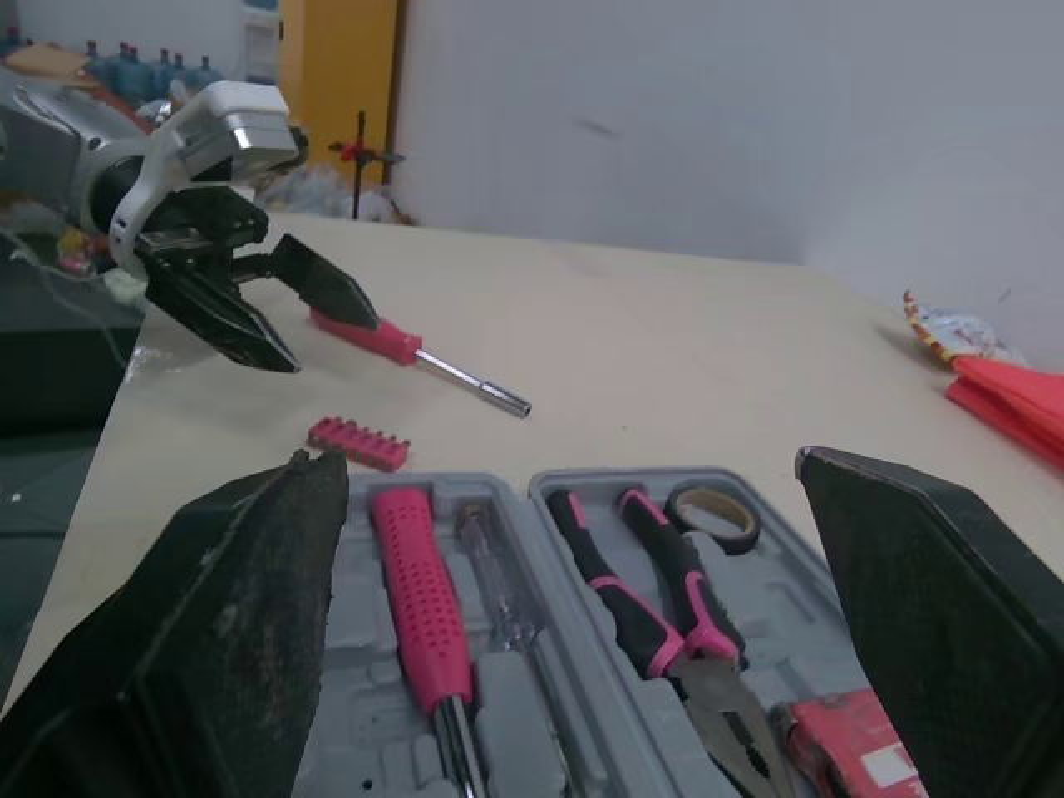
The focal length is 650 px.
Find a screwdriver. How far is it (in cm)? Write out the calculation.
Location: (434, 647)
Opposite edges: (399, 651), (466, 637)
Size in pixels = sqrt((466 - 399)^2 + (651 - 637)^2) = 68 px
Real size ≈ 2.1 cm
Depth = focal length * real size / size in pixels = 650 * 2.1 / 68 = 20.1 cm
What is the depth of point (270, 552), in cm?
7.0
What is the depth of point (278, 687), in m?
0.07
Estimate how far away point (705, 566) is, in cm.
26.8
